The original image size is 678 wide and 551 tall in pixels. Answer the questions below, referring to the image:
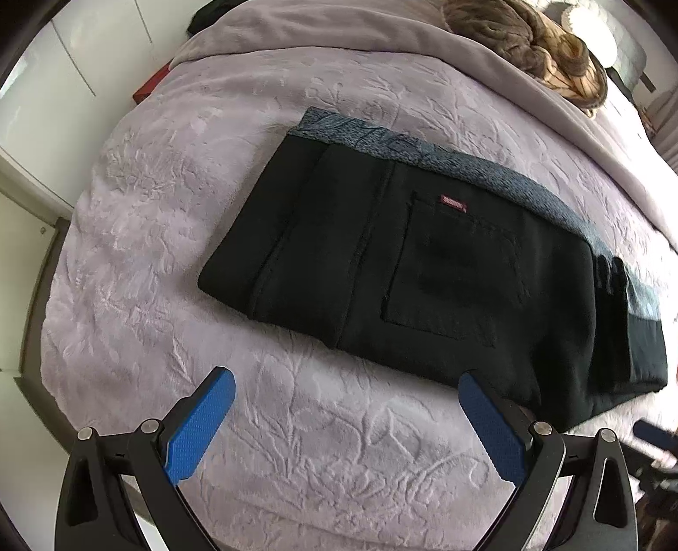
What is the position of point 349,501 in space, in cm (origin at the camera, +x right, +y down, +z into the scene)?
(0.6, 14.8, 13.0)

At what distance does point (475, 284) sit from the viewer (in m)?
0.17

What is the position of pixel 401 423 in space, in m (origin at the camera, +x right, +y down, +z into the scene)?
(0.039, 0.093, 0.148)

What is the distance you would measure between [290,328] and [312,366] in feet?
0.09

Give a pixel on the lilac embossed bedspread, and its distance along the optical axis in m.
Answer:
(168, 212), 0.175 m

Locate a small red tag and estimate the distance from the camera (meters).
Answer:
(453,205), 0.179 meters

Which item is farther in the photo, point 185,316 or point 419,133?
point 419,133

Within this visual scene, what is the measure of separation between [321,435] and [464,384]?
9.6 centimetres

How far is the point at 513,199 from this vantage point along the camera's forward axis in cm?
18.2

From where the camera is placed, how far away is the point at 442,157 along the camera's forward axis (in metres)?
0.19

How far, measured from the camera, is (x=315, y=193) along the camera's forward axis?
173mm

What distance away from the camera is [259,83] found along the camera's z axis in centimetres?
21.6

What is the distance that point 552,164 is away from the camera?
224mm

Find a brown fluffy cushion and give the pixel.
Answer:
(530, 42)

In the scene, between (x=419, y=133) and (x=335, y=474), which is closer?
(x=335, y=474)

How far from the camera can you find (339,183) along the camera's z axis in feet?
0.58

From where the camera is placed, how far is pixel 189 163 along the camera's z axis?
186 mm

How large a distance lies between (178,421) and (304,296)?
0.333 feet

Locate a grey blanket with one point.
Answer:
(342, 34)

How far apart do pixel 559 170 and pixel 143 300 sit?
43.6 centimetres
